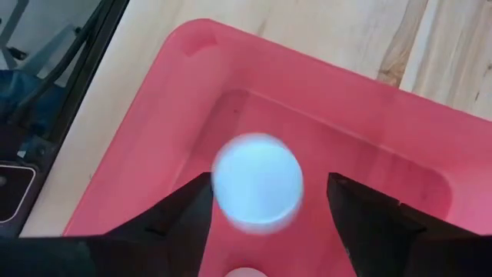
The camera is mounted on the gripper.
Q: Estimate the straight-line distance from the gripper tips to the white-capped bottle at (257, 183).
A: approx. 14 mm
